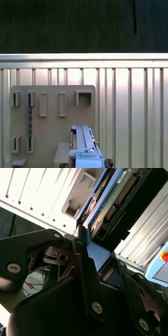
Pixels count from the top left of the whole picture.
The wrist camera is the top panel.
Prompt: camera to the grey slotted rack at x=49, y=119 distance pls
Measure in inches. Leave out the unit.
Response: 18.0

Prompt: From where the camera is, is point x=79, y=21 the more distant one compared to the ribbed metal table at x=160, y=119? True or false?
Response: True.

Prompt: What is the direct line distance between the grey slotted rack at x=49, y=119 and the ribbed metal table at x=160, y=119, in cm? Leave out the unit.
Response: 27.5

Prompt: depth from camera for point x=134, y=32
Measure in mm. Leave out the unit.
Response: 1310

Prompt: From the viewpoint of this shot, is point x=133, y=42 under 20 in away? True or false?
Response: False.

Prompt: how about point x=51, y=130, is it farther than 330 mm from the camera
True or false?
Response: True.

